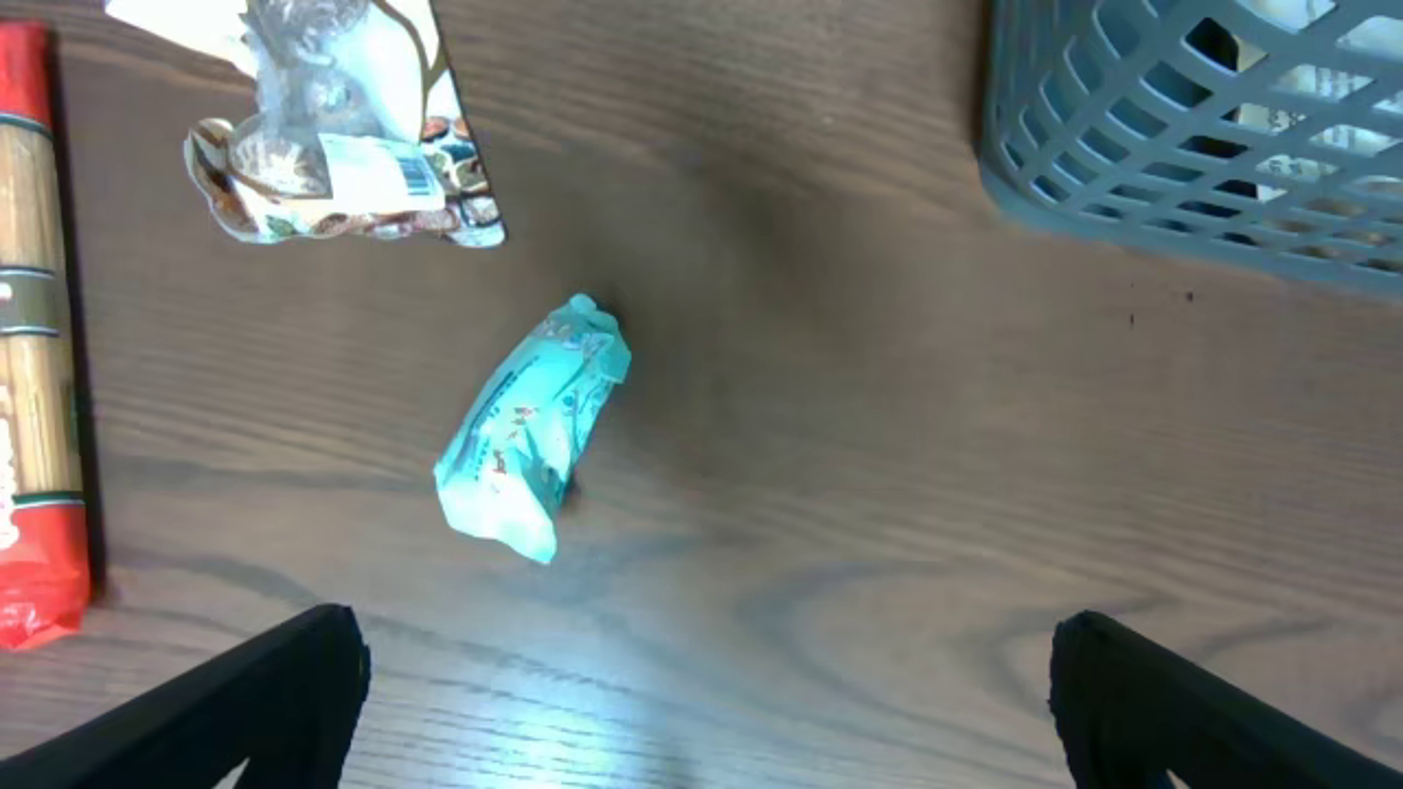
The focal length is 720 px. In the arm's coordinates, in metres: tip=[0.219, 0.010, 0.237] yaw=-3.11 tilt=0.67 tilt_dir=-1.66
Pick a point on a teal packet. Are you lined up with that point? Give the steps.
Teal packet: at (514, 452)
Spot straight below the gripper: (654, 574)
Offset right in the picture ≈ -0.059 m
Offset up in the picture ≈ 0.050 m
Picture right, in the arm's axes = (cos(yaw), sin(yaw)) = (cos(-3.11), sin(-3.11)) = (-1.000, -0.032)
Picture up, in the arm's axes = (-sin(yaw), cos(yaw)) = (0.032, -1.000)
Move = offset right · picture right + offset up · picture up = -0.059 · (-1.000, -0.032) + 0.050 · (0.032, -1.000) = (0.061, -0.048) m
Goal = tip + move = (0.219, 0.010) + (0.061, -0.048) = (0.280, -0.038) m
Length of the move = √(0.061² + (-0.048)²) = 0.078 m
Lined up (within 0.02 m)? 0.078 ≥ 0.02, so no
